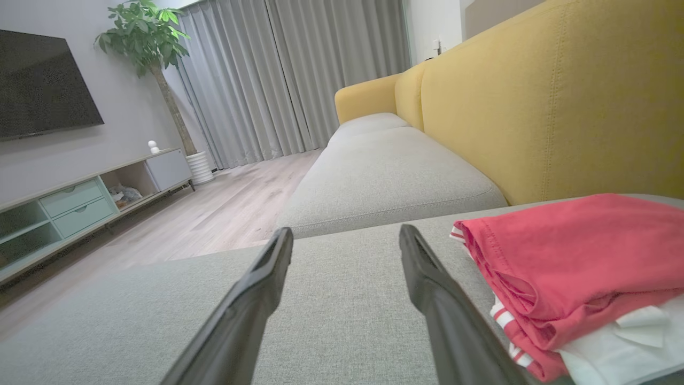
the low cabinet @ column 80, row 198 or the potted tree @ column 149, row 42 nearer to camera Of the two, the low cabinet @ column 80, row 198 and the potted tree @ column 149, row 42, the one nearest the camera is the low cabinet.
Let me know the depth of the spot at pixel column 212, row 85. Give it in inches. Looking through the camera, the spot at pixel column 212, row 85 is about 136.1 inches away.
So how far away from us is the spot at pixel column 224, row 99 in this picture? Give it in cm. Relative to the camera, the spot at pixel column 224, row 99 sits at a depth of 352.6 centimeters.
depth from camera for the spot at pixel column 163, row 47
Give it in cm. The range from the camera to the spot at pixel column 163, row 47 is 263.4 centimeters.
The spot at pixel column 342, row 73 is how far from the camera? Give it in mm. The spot at pixel column 342, row 73 appears at a camera distance of 3327 millimeters.
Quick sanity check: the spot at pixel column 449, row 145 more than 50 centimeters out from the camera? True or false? true
